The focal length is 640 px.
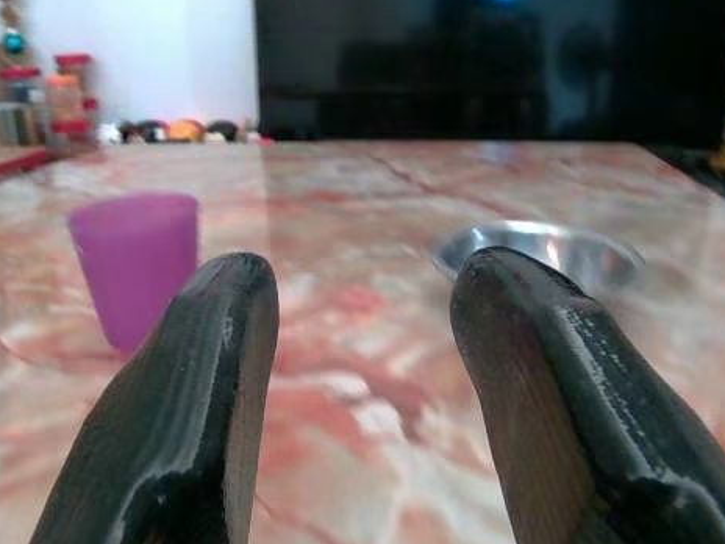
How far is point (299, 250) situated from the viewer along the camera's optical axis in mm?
552

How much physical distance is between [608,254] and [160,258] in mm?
287

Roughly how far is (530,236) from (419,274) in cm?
8.9

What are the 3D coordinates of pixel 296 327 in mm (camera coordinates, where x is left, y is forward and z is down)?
(43, 410, 35)

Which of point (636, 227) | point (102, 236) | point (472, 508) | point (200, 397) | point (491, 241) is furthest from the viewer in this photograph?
point (636, 227)

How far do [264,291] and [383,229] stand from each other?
20.56 inches

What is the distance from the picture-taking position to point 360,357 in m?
0.375

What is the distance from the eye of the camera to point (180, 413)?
0.200ft

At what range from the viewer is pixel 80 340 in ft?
1.294

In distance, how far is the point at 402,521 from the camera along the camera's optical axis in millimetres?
254

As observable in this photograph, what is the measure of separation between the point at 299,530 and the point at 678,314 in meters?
0.303

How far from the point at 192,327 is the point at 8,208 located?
2.445 feet

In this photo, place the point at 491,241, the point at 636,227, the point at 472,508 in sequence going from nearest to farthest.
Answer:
the point at 472,508
the point at 491,241
the point at 636,227

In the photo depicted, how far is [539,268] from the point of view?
90 millimetres

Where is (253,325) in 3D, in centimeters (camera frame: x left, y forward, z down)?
(1.3, 7.8, 0.7)

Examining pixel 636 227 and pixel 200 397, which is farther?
pixel 636 227

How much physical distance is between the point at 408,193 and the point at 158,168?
38.5cm

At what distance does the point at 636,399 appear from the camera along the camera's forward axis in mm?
64

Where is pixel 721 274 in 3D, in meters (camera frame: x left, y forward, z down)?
(-0.274, 0.499, 0.001)

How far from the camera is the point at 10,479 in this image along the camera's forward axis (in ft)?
0.900

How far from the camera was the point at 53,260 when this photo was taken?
0.533 m

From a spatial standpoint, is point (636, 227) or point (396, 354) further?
point (636, 227)
